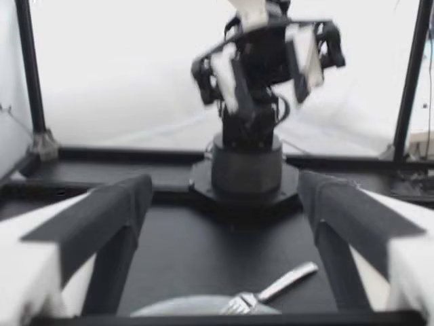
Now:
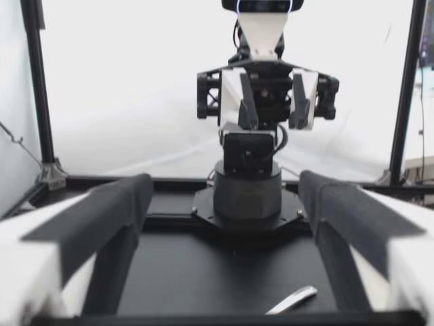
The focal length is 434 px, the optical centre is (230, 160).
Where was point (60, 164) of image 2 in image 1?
[52, 133]
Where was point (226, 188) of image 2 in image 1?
[224, 160]
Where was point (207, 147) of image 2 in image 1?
[206, 117]
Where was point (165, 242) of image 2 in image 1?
[160, 215]
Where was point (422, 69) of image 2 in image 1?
[431, 40]
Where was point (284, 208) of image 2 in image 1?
[284, 182]
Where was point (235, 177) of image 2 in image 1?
[234, 151]
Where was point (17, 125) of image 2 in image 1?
[5, 92]
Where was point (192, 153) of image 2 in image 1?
[189, 124]
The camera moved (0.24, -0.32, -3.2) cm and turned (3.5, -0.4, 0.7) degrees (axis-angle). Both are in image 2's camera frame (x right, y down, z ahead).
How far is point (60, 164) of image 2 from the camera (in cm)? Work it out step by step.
Match in image 1: (52, 133)
Lens distortion: small
Without the rotation = (52, 133) rotated by (-3.5, 0.4, -0.7) degrees = (56, 162)
Shift in x = 56 - 60 = -4 px, too small to triangulate
Depth by eye ≈ 95.1 cm
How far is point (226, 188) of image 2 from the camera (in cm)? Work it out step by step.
Match in image 1: (224, 160)
Lens distortion: small
Without the rotation = (224, 160) rotated by (-3.5, 0.4, -0.7) degrees = (227, 187)
Shift in x = 227 - 226 = 1 px, too small to triangulate
Depth by eye ≈ 74.0 cm
